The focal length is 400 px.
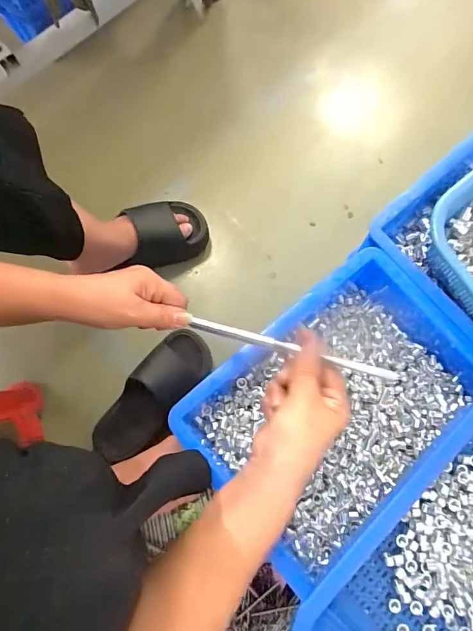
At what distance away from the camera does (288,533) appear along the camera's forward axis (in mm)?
423

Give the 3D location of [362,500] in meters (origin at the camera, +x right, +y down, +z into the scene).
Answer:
(0.138, 0.202, 0.419)

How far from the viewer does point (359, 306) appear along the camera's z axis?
507 millimetres

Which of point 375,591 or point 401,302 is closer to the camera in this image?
point 375,591

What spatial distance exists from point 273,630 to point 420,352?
16.37 inches

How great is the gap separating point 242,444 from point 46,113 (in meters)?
0.740

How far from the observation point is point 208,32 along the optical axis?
0.892 metres

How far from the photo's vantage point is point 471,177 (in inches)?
17.38

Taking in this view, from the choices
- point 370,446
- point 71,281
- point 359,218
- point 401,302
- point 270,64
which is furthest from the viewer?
point 270,64

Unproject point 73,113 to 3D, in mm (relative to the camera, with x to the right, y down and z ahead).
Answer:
(-319, -396, 819)

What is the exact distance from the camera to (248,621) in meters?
0.515

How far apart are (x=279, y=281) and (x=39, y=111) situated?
562mm

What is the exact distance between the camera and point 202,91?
0.882 metres

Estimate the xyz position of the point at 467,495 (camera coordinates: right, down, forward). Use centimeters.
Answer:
(23.5, 18.3, 38.7)

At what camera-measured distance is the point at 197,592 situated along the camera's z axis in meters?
0.290

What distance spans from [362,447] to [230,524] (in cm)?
19.8

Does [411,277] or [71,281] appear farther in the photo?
[411,277]

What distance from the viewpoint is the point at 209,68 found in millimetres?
888

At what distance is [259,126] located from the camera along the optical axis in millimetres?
880

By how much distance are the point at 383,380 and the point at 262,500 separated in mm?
234

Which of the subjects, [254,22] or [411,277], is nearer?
[411,277]

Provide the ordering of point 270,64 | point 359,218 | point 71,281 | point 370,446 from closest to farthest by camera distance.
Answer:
1. point 71,281
2. point 370,446
3. point 359,218
4. point 270,64

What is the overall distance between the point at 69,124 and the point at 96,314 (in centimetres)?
60.7
